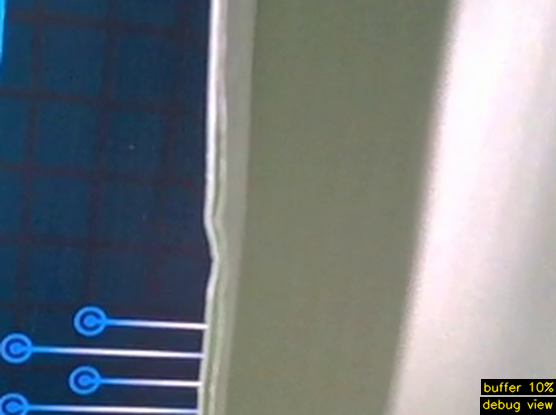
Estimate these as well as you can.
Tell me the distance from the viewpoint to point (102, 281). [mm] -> 403
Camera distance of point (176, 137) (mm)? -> 392
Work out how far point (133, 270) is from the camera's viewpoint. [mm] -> 406
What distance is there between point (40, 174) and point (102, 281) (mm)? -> 68
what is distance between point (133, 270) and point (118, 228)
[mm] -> 25
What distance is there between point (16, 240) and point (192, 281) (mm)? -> 97
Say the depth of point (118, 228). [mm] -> 397
